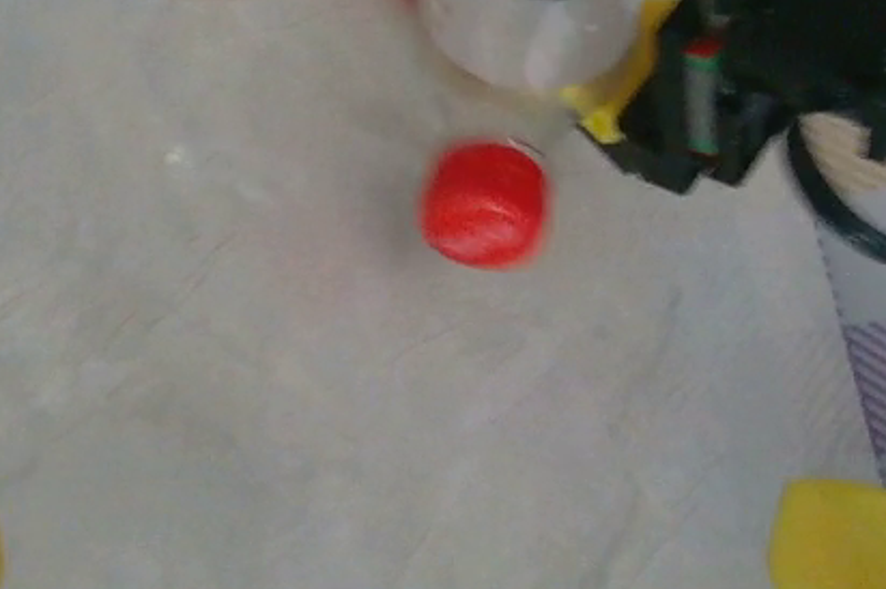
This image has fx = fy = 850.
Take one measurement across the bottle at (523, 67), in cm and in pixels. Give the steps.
Physical size ≈ 5.6 cm
Endpoints: (425, 35), (596, 91)
Size in pixels = √((596 − 425)² + (91 − 35)²) = 180 px
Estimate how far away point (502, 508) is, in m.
0.23
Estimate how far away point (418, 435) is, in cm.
21.3
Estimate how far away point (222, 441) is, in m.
0.17
